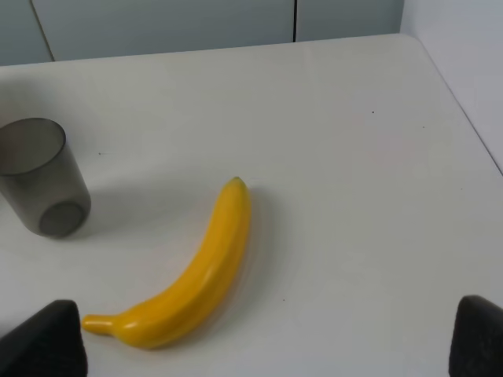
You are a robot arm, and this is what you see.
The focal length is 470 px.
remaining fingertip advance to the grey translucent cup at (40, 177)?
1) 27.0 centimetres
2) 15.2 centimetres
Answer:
1
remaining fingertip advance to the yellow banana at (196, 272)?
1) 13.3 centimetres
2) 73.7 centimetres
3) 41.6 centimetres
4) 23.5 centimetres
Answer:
4
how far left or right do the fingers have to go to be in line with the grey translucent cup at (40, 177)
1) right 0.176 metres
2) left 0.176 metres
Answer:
2
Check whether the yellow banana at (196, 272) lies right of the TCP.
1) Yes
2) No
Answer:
2
